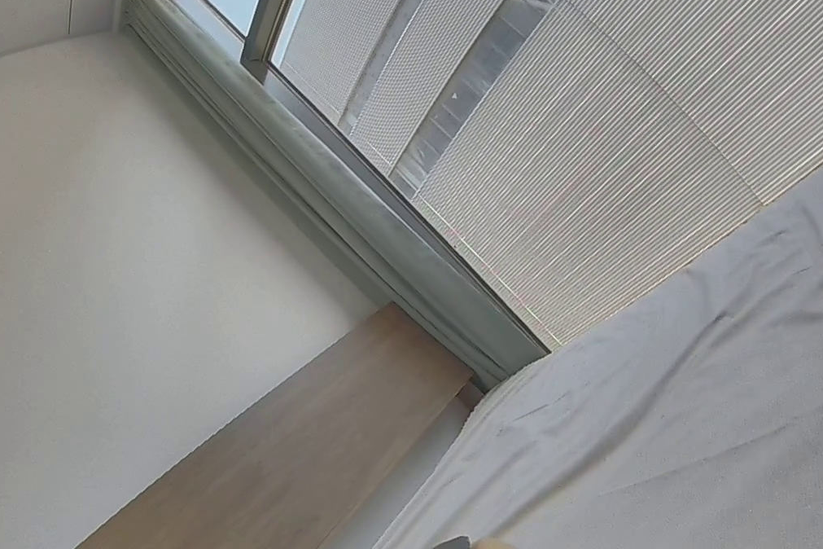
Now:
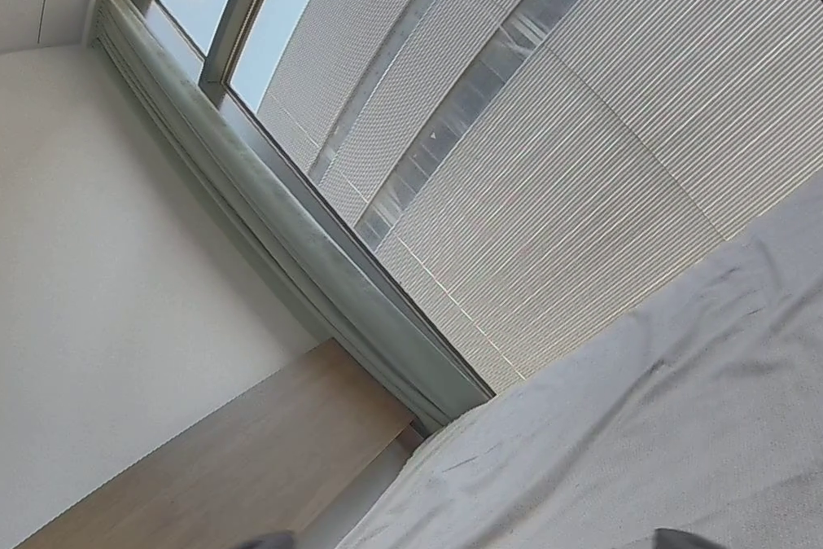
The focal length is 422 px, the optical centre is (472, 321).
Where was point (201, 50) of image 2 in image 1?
[239, 30]
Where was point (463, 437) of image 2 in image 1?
[527, 388]
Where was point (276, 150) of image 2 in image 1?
[323, 122]
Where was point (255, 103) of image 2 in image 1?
[292, 76]
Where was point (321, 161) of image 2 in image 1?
[371, 133]
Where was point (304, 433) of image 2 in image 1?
[374, 392]
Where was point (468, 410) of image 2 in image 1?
[527, 364]
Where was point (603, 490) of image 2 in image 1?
[686, 419]
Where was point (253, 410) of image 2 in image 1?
[326, 373]
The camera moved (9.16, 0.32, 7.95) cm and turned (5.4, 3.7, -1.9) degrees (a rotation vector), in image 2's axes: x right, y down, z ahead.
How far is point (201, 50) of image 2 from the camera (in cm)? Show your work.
Same point in image 1: (239, 30)
Lens distortion: too large to triangulate
Depth by eye: about 143.2 cm
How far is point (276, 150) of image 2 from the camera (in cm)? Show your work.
Same point in image 1: (323, 122)
Lens distortion: too large to triangulate
Depth by eye: about 136.7 cm
